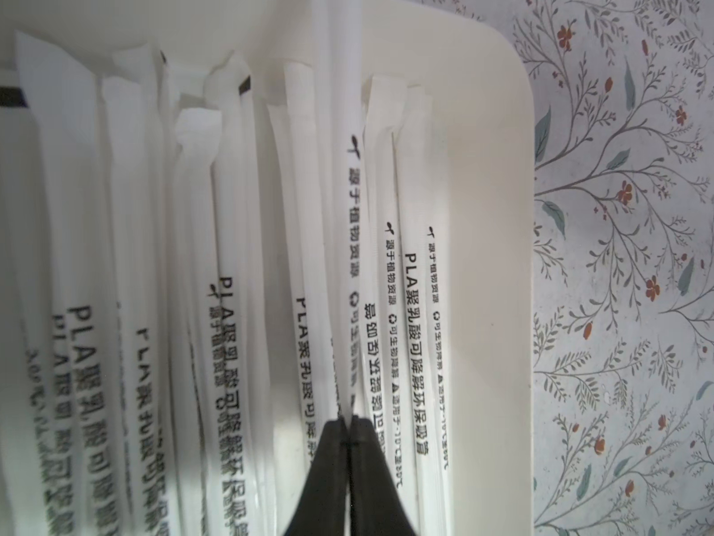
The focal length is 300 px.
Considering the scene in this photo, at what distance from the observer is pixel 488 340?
0.441 ft

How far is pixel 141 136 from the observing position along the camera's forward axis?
0.092 m

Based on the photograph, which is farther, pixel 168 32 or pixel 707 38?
pixel 707 38

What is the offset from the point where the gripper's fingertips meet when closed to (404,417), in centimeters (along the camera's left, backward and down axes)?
(-2.2, -4.0, 1.4)

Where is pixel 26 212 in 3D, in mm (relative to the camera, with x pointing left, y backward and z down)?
(93, -83, -15)

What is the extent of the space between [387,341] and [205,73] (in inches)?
4.53

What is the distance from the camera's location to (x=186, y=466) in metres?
0.103

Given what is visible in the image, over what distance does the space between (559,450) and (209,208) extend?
234 millimetres

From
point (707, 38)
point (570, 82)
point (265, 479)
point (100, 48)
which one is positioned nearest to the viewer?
point (100, 48)

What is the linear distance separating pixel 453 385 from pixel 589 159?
155 mm

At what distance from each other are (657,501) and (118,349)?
0.375 m

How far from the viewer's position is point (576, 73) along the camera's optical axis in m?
0.176

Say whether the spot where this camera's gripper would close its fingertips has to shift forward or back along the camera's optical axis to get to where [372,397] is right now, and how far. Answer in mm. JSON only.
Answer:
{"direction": "forward", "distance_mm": 29}

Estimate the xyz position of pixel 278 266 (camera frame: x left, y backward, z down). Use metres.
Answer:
(0.029, -0.110, 0.000)

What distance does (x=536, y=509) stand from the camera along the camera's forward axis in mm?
185

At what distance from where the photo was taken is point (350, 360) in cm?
10.4

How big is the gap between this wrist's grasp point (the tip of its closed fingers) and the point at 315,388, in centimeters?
2.4

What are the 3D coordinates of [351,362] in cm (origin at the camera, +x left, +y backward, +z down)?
(0.2, -10.3, 3.0)

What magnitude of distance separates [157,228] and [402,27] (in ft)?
0.343

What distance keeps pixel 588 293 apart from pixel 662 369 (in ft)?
0.346

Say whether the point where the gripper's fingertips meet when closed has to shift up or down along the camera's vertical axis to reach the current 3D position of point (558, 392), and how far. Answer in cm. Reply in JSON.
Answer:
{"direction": "down", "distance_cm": 2.1}

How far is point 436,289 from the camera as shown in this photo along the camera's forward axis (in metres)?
0.141

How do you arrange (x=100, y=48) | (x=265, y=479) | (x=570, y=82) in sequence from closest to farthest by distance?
(x=100, y=48)
(x=265, y=479)
(x=570, y=82)

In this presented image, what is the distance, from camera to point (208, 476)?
0.345ft

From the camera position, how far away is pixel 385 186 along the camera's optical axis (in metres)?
0.129

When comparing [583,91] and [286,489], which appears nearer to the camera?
[286,489]

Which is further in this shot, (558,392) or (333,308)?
(558,392)
